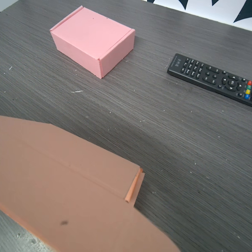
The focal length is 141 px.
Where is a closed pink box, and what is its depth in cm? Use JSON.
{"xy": [93, 42], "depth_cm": 27.7}
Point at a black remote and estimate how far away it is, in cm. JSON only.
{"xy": [224, 84], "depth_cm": 23.6}
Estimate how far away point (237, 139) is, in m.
0.212
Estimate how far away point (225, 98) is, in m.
0.243
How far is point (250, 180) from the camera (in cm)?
18.8
